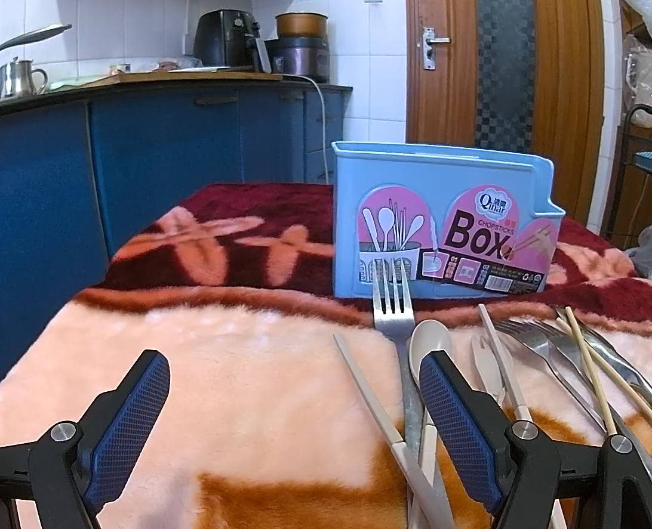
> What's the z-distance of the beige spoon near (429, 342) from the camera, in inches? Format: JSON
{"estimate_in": 8}
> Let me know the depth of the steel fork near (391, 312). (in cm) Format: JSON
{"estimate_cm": 23}
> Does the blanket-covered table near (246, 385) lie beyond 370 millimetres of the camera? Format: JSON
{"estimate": false}
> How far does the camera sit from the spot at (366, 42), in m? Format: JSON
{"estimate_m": 1.40}
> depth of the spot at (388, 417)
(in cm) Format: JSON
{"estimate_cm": 16}
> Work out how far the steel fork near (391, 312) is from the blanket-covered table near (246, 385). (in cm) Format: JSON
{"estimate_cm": 10}
